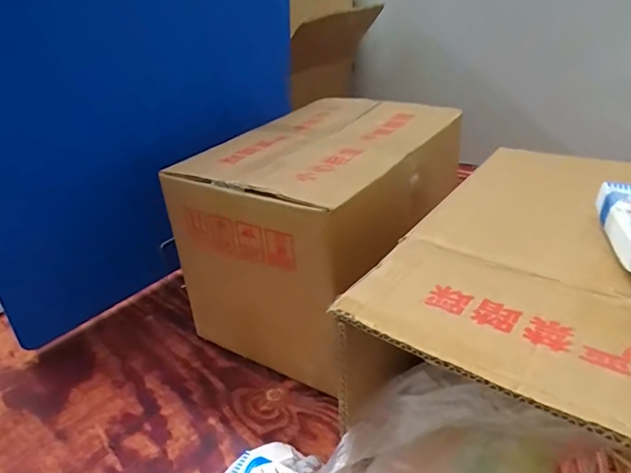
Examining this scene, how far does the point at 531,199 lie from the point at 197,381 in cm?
47.0

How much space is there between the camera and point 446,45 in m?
1.37

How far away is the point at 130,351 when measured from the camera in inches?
26.92

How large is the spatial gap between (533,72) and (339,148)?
44.85 inches

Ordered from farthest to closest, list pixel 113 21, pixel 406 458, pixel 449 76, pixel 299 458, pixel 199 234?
pixel 449 76 > pixel 199 234 > pixel 299 458 > pixel 406 458 > pixel 113 21

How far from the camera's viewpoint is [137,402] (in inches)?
23.52

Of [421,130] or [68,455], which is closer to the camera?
[68,455]

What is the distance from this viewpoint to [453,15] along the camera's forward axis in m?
1.32

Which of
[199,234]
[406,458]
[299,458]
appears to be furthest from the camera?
[199,234]

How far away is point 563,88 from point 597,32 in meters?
0.18

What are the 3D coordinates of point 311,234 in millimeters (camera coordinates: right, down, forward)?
(-5, -3, 480)

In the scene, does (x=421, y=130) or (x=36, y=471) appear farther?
(x=421, y=130)

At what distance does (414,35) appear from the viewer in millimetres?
1343

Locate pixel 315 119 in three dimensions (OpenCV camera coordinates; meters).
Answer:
(-0.001, -0.190, 0.751)

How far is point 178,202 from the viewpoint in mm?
570

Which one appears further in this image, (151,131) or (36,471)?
(151,131)

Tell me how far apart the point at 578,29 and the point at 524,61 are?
0.17 m

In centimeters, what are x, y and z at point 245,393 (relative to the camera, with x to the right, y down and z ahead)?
(-9.1, 20.5, 61.0)

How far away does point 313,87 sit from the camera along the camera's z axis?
3.505ft

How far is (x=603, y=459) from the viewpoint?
16.36 inches

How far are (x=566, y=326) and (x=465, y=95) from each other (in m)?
1.29

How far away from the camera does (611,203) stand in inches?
15.33

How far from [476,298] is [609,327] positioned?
0.08m
